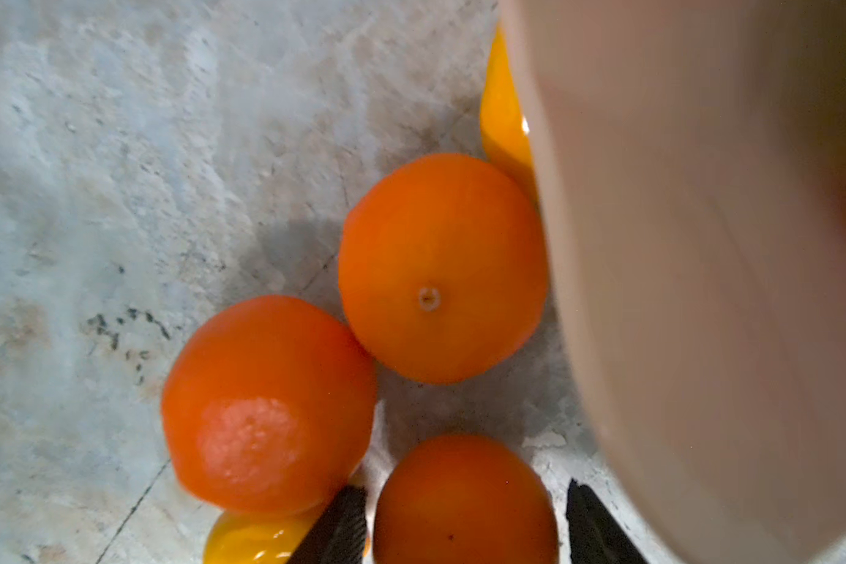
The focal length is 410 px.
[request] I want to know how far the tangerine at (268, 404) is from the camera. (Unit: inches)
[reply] Depth: 3.0 inches.
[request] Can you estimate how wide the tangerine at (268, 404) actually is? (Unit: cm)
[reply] 4.1 centimeters, roughly.
